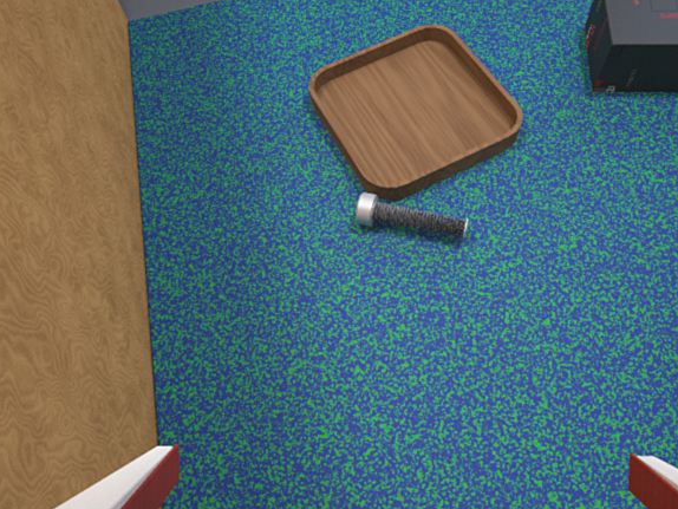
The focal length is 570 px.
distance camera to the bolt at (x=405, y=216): 43.6 centimeters
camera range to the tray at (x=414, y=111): 50.3 centimeters
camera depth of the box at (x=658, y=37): 45.2 centimeters
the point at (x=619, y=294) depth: 40.8 centimeters
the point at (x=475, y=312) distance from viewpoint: 41.2 centimeters
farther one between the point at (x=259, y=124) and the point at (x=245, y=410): the point at (x=259, y=124)
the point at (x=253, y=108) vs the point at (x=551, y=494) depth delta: 17.7 centimeters
